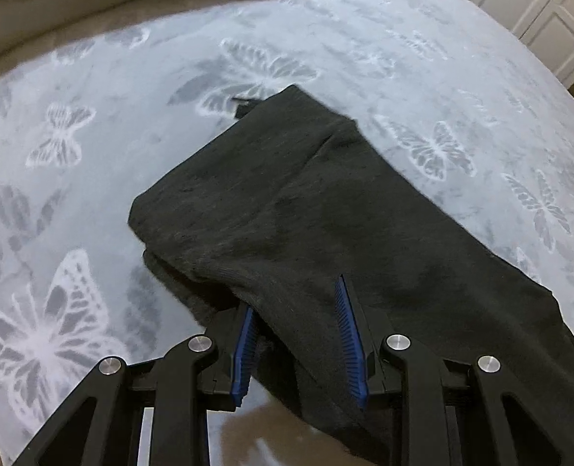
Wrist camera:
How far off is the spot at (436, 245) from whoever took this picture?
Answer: approx. 7.4 inches
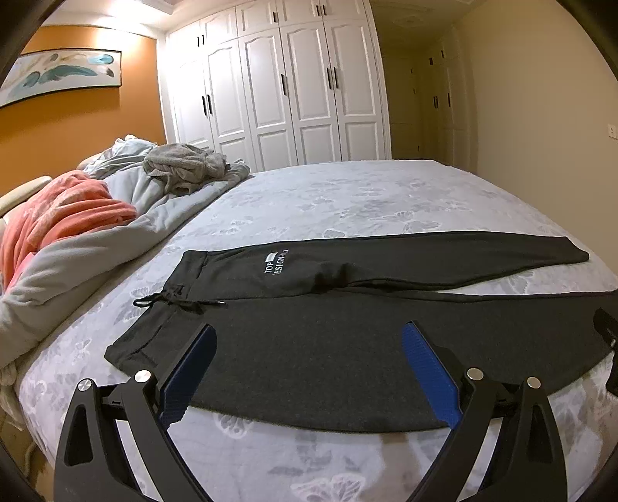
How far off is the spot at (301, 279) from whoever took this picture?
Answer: approx. 13.9 inches
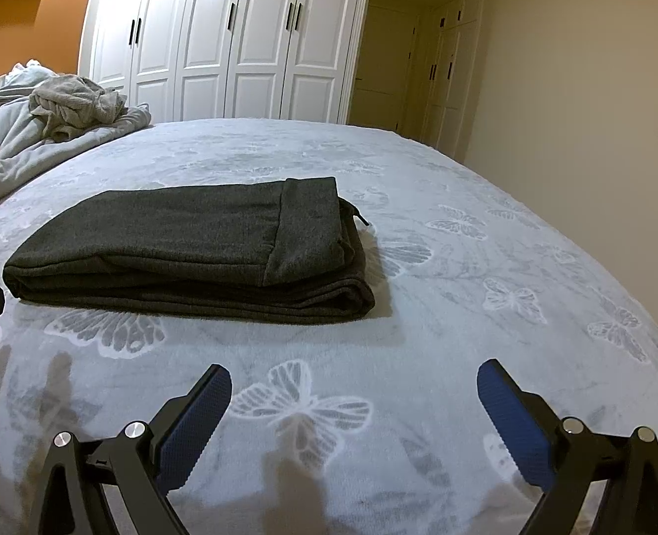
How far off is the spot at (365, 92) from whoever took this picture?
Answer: approx. 145.4 inches
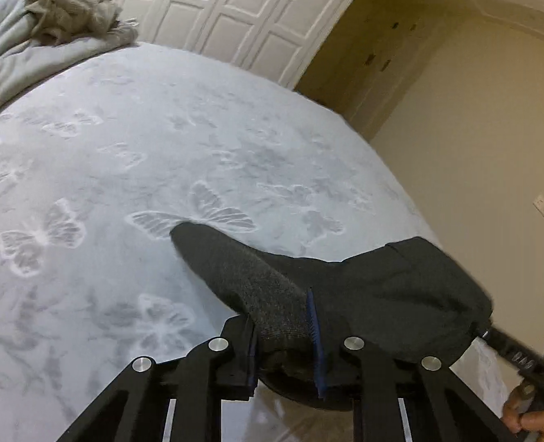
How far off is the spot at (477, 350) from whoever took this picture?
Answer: approx. 14.8 inches
